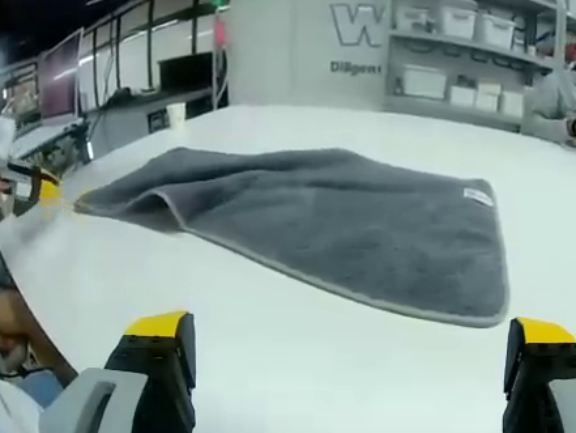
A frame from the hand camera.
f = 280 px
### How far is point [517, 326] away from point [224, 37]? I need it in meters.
It comes to 3.040 m.

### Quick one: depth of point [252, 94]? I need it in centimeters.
Roughly 271.8 cm from the viewpoint.

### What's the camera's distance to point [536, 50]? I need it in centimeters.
It's about 133.9 cm away.

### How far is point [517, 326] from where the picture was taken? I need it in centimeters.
7.6 cm from the camera.

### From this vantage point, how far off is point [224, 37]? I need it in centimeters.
Its depth is about 235.3 cm.

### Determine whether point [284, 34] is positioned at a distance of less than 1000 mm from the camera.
No.

